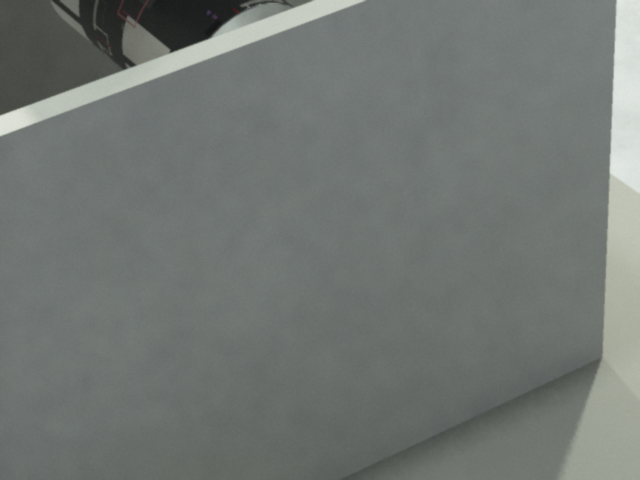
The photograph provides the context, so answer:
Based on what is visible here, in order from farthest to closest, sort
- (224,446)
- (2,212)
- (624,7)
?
1. (624,7)
2. (224,446)
3. (2,212)

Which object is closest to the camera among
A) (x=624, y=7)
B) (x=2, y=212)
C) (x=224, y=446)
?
(x=2, y=212)

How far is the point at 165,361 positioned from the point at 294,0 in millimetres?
300

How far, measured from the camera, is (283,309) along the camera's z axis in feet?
3.501

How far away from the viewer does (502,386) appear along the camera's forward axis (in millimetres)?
1167

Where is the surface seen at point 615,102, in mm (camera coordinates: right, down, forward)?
(318, -148, 2961)

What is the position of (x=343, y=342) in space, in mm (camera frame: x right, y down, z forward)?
(9, 41, 1096)

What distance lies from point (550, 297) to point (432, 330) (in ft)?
0.206

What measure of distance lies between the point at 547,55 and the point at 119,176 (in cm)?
19.8

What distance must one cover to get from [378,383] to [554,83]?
14.1cm

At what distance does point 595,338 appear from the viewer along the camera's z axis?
1.189m

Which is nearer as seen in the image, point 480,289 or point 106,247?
point 106,247

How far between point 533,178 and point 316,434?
0.136 meters

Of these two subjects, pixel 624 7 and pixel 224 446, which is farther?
pixel 624 7

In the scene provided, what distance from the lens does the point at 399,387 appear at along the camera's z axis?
1128 millimetres

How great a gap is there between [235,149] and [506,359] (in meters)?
0.202

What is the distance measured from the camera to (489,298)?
1136 mm

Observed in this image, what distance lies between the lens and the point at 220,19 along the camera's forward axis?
112.4cm

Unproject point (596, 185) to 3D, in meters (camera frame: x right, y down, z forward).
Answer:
(0.115, -0.023, 1.142)

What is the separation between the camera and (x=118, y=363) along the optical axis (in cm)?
102.9

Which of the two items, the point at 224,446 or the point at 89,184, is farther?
the point at 224,446

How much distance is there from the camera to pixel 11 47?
130.1cm

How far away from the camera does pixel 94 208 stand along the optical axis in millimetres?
986
